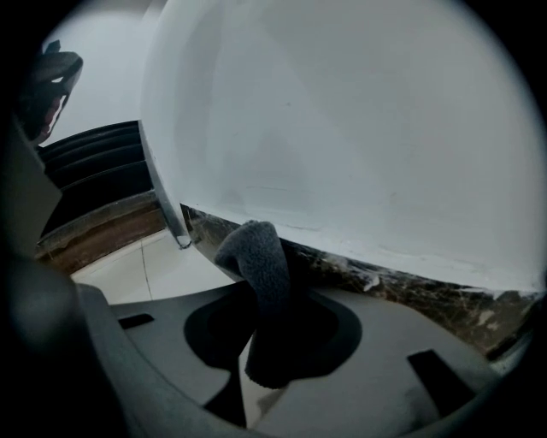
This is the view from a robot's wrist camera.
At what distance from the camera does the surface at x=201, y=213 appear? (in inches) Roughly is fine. It's roughly 8 inches from the lens.
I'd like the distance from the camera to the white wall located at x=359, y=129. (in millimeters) Maybe 61 millimeters.
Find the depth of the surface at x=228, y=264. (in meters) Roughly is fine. I'd say 0.10 meters.
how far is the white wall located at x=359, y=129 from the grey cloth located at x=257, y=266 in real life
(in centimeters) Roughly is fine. They're about 11 centimeters apart.
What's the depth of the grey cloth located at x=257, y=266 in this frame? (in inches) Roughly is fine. The camera is 3 inches from the grey cloth located at x=257, y=266.
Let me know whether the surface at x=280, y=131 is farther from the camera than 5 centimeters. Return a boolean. True
